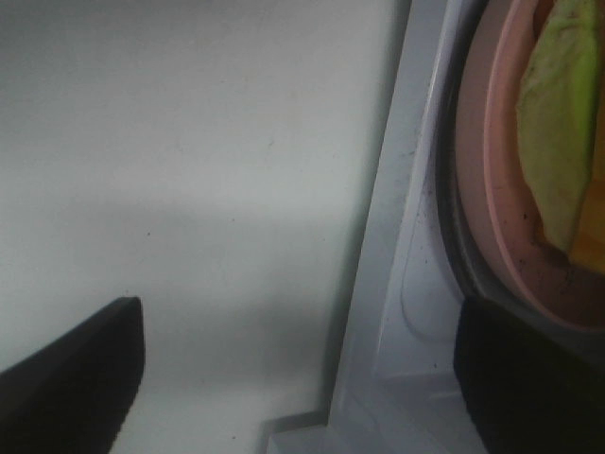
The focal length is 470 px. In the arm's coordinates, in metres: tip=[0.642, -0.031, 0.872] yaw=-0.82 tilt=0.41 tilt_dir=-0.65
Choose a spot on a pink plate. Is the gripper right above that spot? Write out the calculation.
Pink plate: at (568, 293)
Spot straight below the gripper: (194, 202)
Error right in the image ≈ 0.179 m
Error up in the image ≈ -0.049 m
Image right, in the arm's axes = (cos(yaw), sin(yaw)) = (cos(-0.82), sin(-0.82)) = (0.682, -0.731)
Image up, in the arm's axes = (-sin(yaw), cos(yaw)) = (0.731, 0.682)
Move = error right × image right + error up × image up = 0.179 × (0.682, -0.731) + (-0.049) × (0.731, 0.682) = (0.086, -0.164) m
Goal = tip + move = (0.642, -0.031) + (0.086, -0.164) = (0.728, -0.195) m
Length of the move = √(0.086² + (-0.164)²) = 0.185 m
Lined up (within 0.02 m)? 0.185 ≥ 0.02, so no
